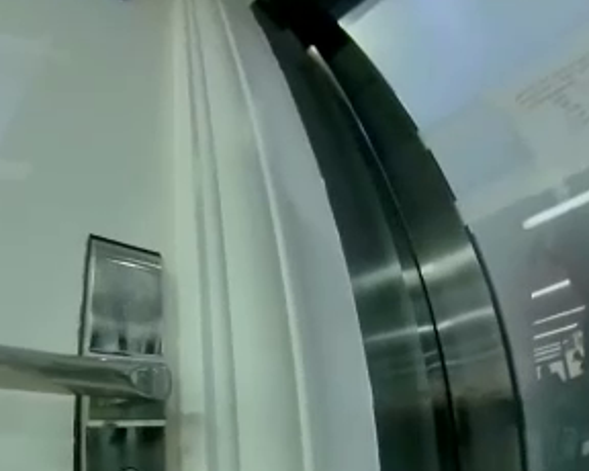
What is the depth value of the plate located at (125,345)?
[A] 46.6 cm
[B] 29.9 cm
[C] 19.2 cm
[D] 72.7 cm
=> [C]
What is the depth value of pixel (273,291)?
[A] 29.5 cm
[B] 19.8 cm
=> [A]
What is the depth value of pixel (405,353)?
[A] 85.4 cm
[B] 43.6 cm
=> [B]
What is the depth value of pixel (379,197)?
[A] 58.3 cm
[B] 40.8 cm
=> [A]
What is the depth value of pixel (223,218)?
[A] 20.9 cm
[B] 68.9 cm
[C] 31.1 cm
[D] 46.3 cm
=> [C]
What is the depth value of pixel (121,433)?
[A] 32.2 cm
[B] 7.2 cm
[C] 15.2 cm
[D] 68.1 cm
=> [C]
